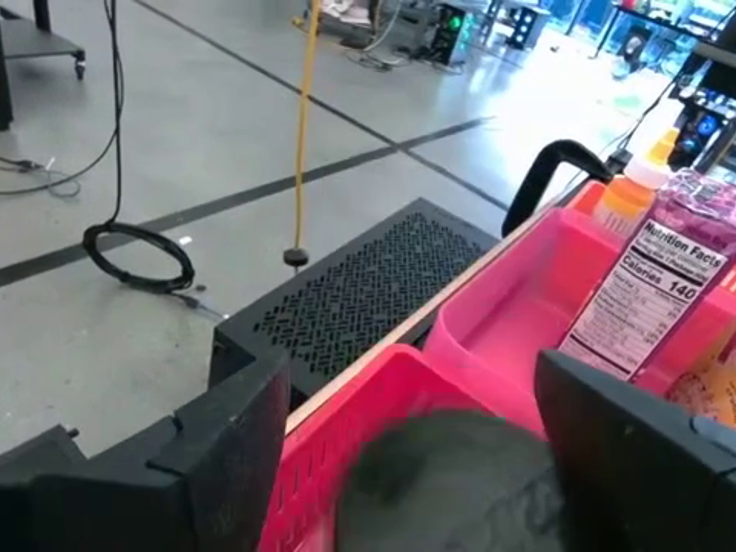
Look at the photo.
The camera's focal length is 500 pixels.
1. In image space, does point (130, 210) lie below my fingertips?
No.
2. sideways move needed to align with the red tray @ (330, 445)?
It comes to 21 millimeters left.
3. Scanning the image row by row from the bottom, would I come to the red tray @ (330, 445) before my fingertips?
Yes.
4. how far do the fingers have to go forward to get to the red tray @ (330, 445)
About 36 millimeters along the axis.
